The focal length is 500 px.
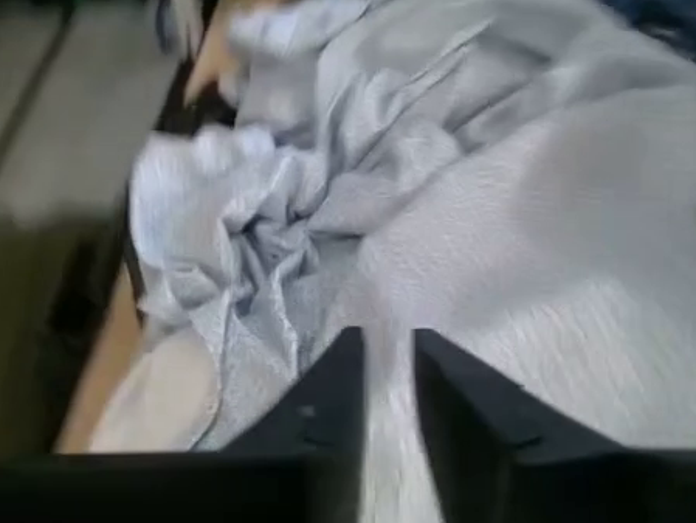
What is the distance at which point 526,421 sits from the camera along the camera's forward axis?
65 millimetres

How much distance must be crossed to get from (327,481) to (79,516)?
0.019 meters

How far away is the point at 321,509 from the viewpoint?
4.0 cm

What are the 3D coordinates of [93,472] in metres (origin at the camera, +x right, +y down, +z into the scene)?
(-0.018, 0.015, 0.035)

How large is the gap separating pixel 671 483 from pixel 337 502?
0.030 meters

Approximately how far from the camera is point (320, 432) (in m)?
0.062

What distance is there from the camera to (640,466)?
37mm

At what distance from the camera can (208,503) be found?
0.036 meters

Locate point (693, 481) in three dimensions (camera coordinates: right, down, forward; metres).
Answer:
(0.025, 0.016, 0.035)

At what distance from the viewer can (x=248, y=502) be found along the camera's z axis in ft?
0.117

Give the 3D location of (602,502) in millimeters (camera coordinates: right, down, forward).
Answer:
(21, 20, 41)

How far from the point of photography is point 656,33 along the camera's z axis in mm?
262

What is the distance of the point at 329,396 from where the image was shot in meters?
0.072

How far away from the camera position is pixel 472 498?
0.231 feet
